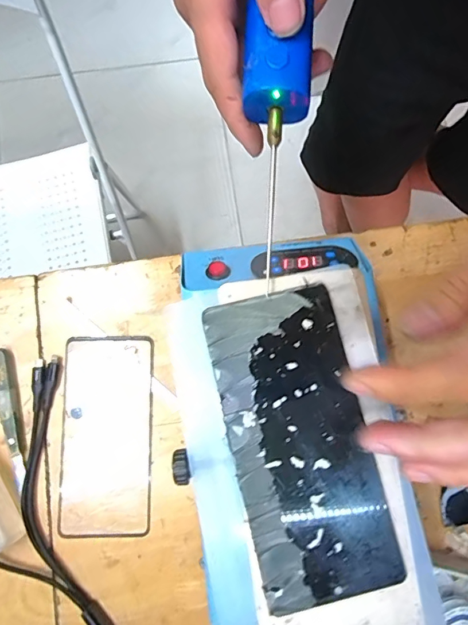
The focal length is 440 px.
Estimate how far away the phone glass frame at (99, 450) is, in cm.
34.8
